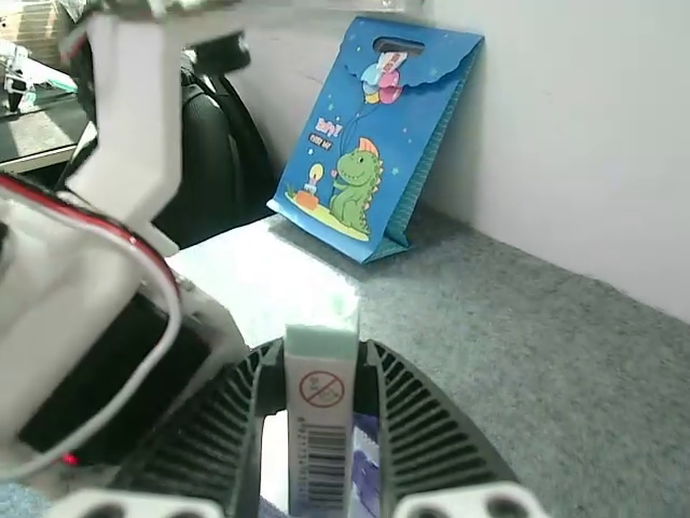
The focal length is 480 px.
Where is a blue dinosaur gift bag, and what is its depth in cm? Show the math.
Location: (373, 140)
Opposite edges: (331, 246), (412, 23)
Span in the image = sqrt((412 - 331)^2 + (246 - 23)^2) = 237 px
Physical span: about 24.8 cm
Depth = focal length * physical span / span in the image = 480 * 24.8 / 237 = 50.2 cm
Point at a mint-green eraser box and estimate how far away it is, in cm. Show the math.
Location: (320, 416)
Opposite edges: (287, 403), (352, 403)
Span in the image = 352 - 287 = 65 px
Physical span: about 1.6 cm
Depth = focal length * physical span / span in the image = 480 * 1.6 / 65 = 11.8 cm
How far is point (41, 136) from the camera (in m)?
1.04
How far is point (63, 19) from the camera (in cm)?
159.3
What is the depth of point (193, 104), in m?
0.73
